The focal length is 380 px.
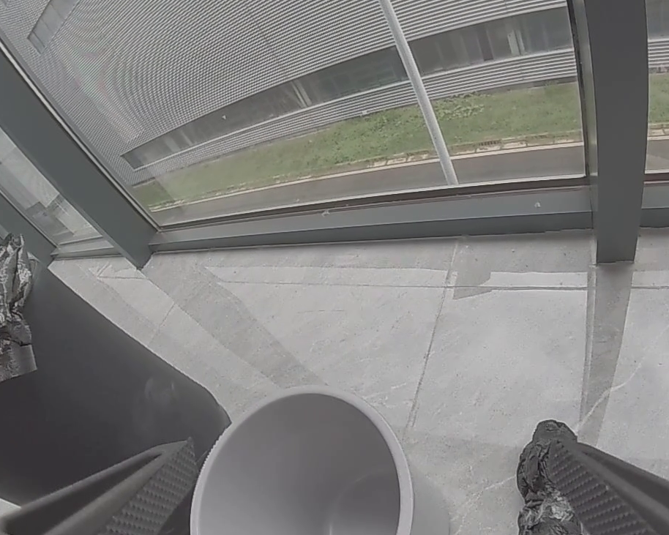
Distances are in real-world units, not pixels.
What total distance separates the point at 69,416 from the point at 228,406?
361mm

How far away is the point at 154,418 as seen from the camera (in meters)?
0.495

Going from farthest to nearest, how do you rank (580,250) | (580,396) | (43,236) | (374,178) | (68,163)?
(43,236), (68,163), (374,178), (580,250), (580,396)

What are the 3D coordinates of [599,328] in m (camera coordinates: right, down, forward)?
(0.388, 0.092, 0.476)

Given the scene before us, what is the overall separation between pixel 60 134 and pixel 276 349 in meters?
1.055

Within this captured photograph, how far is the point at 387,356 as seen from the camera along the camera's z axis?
0.631 metres

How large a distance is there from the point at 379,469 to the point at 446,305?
0.297 meters

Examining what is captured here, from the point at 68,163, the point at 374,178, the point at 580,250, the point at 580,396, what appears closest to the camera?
the point at 580,396

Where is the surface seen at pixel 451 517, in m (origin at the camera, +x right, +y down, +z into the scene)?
(0.146, 0.323, 0.422)

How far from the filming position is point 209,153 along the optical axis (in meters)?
0.935

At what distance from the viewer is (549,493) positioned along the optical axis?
329 millimetres

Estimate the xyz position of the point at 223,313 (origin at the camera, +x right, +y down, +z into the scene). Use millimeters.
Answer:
(-277, 114, 931)

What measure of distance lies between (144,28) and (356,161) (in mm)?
546

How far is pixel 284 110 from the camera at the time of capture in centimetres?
74.5

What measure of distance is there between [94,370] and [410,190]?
66.4cm

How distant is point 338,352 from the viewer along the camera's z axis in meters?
0.687

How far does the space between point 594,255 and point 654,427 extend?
11.81 inches

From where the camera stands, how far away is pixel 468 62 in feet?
1.728

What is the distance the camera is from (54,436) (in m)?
0.374

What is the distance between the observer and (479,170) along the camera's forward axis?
2.263ft

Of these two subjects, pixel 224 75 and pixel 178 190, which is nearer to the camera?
pixel 224 75

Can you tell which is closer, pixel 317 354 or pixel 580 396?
pixel 580 396

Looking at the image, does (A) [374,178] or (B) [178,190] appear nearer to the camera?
(A) [374,178]
